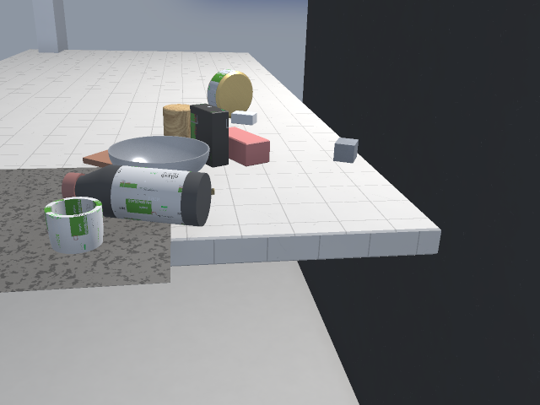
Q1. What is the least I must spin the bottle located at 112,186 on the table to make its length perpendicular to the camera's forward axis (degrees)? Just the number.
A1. 10

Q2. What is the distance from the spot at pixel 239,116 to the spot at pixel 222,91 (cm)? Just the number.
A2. 5

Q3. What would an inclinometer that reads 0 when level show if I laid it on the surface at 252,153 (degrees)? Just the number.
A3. 90

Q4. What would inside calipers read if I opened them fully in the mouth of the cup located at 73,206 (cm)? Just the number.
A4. 4

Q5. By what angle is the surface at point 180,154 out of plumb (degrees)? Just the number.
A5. 41

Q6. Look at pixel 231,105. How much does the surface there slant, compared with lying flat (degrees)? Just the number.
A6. 90

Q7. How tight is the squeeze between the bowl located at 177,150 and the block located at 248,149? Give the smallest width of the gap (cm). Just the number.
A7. 5

